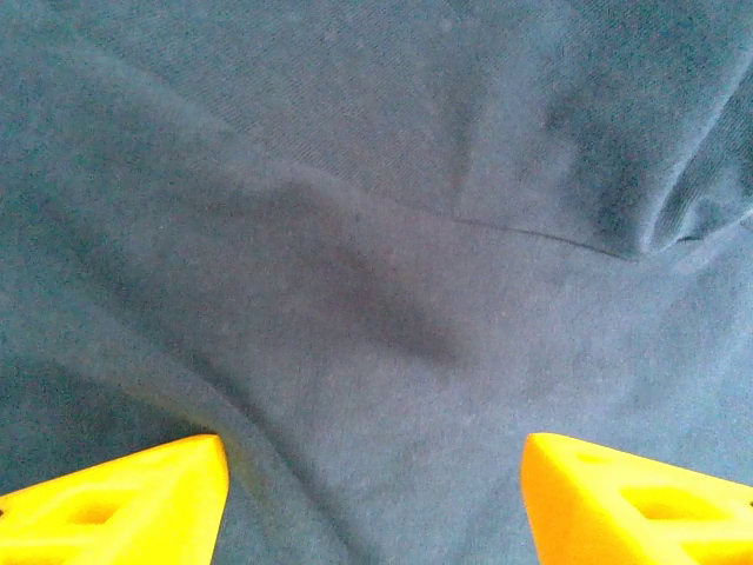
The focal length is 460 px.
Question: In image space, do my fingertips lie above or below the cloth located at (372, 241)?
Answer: below

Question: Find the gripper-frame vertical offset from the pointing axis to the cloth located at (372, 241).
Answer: 3.4 cm up

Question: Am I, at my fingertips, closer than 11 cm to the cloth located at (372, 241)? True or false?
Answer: true

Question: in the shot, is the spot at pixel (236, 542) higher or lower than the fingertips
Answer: lower

